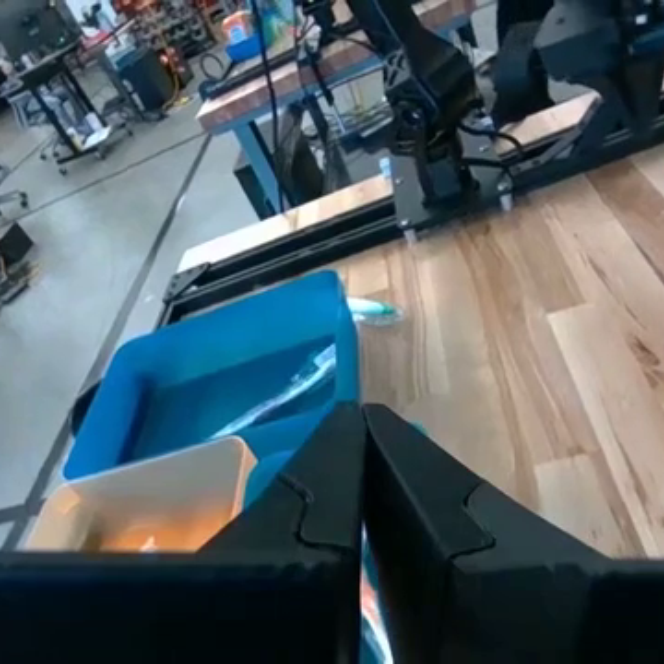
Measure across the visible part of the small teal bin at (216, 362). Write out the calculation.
Actual size ≈ 26.9 cm
Edges: (74, 445), (357, 342)
Size in pixels = √((357 − 74)² + (445 − 342)²) = 301 px
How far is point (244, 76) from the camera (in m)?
1.712
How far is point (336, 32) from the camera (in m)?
1.543
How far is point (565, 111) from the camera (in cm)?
71.6
